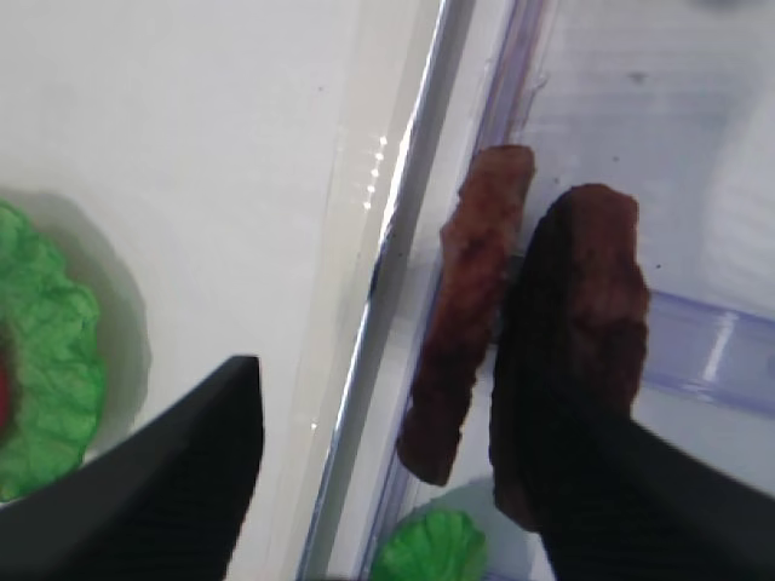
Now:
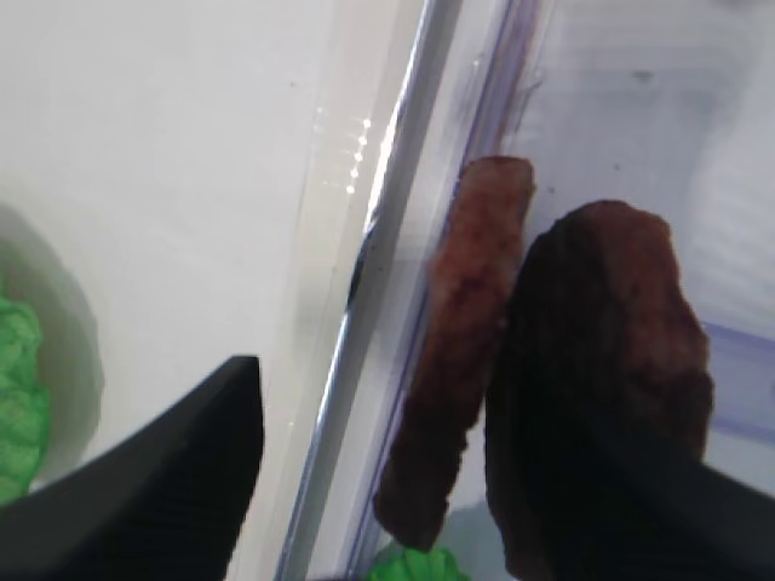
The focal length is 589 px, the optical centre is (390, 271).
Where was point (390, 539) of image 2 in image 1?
[410, 506]
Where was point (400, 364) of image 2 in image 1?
[418, 342]
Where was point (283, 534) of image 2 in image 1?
[312, 501]
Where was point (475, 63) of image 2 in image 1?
[484, 67]
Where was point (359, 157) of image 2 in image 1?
[379, 157]
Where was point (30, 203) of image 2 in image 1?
[89, 197]
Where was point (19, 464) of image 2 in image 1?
[78, 429]
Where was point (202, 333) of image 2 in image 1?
[240, 314]
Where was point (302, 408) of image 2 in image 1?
[329, 383]
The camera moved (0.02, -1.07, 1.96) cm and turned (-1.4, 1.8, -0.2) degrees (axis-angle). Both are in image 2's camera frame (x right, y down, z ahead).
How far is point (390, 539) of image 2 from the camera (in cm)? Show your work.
Match in image 1: (410, 506)
Lens distortion: small
Without the rotation = (410, 506) rotated by (1.4, -1.8, 0.2) degrees = (391, 489)
Parallax in y = 489 - 539 = -50 px
Pixels from centre = 489 - 271 = 218 px
Depth = (focal length * move down - pixels from centre * move ahead) / parallax = (589 * (-1.07) - 218 * 1.96) / (-50) = (-630.23 - 427.28) / (-50) = -1057.51 / (-50) = 21.2 cm
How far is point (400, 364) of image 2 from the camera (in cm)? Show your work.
Match in image 1: (418, 342)
Lens distortion: small
Without the rotation = (418, 342) rotated by (1.4, -1.8, 0.2) degrees = (399, 327)
Parallax in y = 327 - 364 = -37 px
Pixels from centre = 327 - 271 = 56 px
Depth = (focal length * move down - pixels from centre * move ahead) / parallax = (589 * (-1.07) - 56 * 1.96) / (-37) = (-630.23 - 109.76) / (-37) = -739.99 / (-37) = 20.0 cm
